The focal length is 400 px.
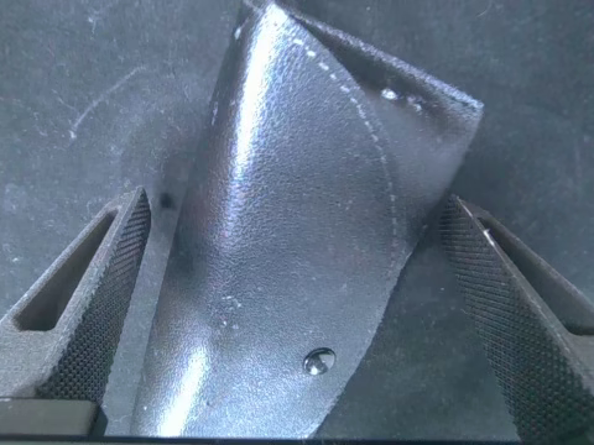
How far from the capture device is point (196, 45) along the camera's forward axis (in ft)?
0.359

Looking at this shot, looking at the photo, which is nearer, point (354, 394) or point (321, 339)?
point (321, 339)

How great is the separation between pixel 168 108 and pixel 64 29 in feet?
0.117

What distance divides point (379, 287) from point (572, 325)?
0.043 m

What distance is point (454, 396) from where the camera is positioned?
0.160 m

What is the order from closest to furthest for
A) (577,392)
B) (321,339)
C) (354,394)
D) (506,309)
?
(577,392)
(506,309)
(321,339)
(354,394)

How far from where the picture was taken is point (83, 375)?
0.257 feet

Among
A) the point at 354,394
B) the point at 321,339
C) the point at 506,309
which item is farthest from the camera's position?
the point at 354,394

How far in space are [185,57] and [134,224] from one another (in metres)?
0.049

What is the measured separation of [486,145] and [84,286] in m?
0.114

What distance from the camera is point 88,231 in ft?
0.331

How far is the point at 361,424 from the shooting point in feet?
0.549

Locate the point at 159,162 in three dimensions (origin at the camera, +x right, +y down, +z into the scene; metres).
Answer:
(-0.043, -0.019, 0.122)

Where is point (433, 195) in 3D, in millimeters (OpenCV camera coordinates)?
(35, -7, 108)

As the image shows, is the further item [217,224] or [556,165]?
[556,165]

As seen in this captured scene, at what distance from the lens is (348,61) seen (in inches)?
3.51

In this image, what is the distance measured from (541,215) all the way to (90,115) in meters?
0.142

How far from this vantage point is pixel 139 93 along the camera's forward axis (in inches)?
4.51

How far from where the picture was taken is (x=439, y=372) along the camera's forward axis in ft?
0.511

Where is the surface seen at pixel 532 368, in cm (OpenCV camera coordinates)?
(4.9, 3.1, 8.7)

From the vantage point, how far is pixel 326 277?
0.349 feet

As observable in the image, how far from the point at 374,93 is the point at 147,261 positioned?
0.300 ft
